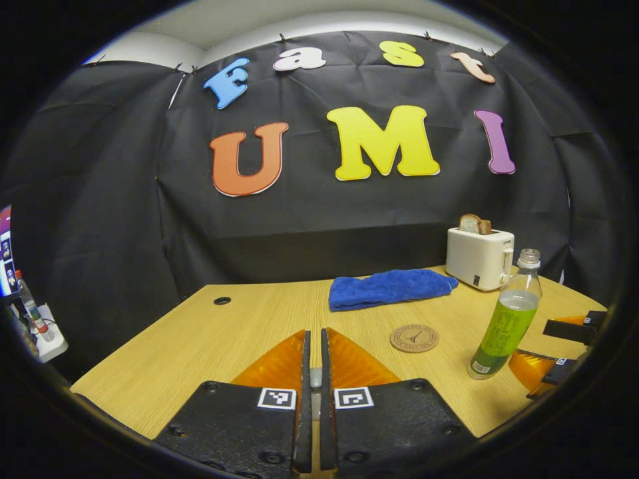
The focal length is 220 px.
### Estimate the distance between the camera and the surface at <178, 275>. Spell it out.
seven hundred seventeen millimetres

### What's the range from the camera to the surface at <359, 111>? Spell it out.
five hundred ninety-five millimetres

### How far is the surface at <419, 114> from the surface at <431, 257>? Spell it out.
five hundred seventy-four millimetres

### ok so the surface at <222, 253> and the surface at <338, 114>, which one is further away from the camera in this shot
the surface at <222, 253>

